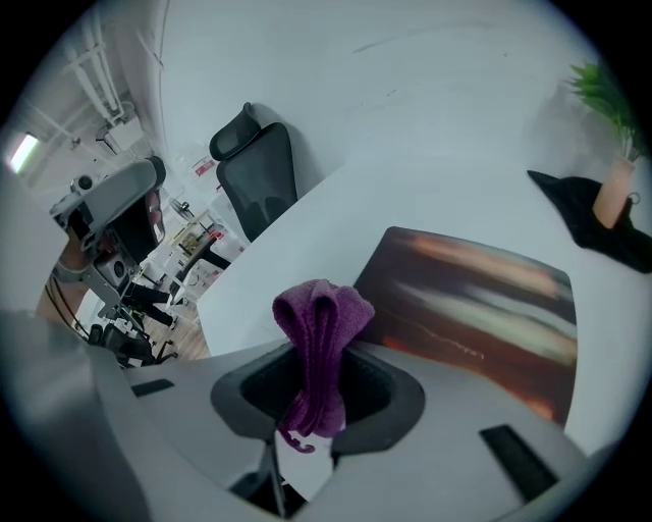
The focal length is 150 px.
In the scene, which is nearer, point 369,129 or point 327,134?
point 369,129

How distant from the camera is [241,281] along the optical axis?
0.254 m

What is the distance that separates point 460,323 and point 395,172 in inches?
13.41

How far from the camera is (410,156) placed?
1.134 feet

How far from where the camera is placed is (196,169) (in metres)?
0.875

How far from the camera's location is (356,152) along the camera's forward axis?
43.5 cm

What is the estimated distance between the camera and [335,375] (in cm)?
8.5

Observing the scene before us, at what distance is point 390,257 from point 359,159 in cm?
43.9

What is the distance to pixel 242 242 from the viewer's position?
130.9cm

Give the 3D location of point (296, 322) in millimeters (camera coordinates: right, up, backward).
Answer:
(-16, -35, -84)

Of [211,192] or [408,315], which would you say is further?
[211,192]

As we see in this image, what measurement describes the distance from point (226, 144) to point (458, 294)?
95.5 cm

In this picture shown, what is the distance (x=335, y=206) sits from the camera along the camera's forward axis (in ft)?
0.983

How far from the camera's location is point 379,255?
0.572 ft

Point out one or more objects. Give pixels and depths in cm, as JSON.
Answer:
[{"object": "purple cloth", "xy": [324, 327], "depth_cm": 8.7}]

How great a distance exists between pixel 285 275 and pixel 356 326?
0.147m

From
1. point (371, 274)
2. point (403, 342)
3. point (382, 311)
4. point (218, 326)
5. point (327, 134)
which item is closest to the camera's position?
point (403, 342)

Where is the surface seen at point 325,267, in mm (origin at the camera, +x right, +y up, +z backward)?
(1, -8, -200)
